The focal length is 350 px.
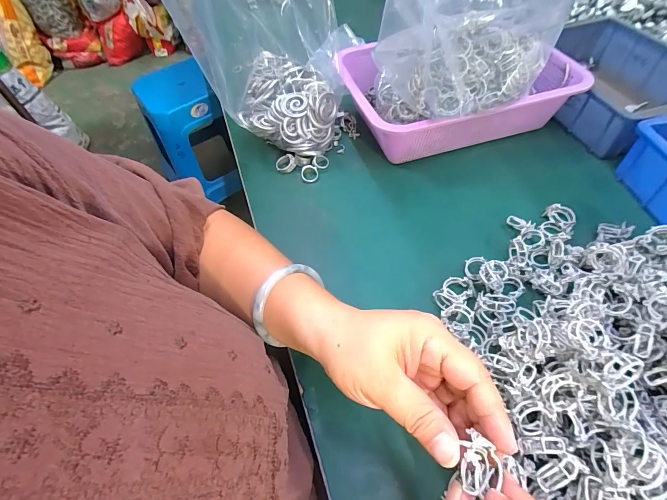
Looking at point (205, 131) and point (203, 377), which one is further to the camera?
point (205, 131)

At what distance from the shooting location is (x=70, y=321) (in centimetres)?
15.4

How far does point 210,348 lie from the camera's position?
20.2 cm

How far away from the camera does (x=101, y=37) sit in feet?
7.169

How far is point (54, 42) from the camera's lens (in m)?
2.112

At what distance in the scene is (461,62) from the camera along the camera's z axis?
39.7 cm

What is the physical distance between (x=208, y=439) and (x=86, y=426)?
0.056m

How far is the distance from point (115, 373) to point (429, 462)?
0.783 feet

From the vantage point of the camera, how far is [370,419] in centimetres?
29.7

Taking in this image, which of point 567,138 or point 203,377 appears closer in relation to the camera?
point 203,377

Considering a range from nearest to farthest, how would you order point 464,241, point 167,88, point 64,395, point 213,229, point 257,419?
1. point 64,395
2. point 257,419
3. point 213,229
4. point 464,241
5. point 167,88

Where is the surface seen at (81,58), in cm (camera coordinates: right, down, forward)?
(-158.9, -120.8, 219.1)

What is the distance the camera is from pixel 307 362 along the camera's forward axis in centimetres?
33.0

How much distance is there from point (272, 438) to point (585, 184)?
0.476m

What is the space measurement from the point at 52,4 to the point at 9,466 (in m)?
2.823

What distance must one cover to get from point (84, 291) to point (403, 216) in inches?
13.60

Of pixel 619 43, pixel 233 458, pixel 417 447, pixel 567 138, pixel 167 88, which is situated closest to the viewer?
pixel 233 458

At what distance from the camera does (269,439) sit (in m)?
0.208

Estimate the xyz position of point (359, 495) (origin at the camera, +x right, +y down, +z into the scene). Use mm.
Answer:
(20, 191, 269)

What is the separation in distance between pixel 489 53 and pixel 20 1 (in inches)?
106.29

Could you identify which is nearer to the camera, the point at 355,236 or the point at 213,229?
the point at 213,229

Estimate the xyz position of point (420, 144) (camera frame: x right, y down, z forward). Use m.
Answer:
(0.112, -0.137, 0.450)

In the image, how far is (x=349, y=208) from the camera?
44.6 centimetres
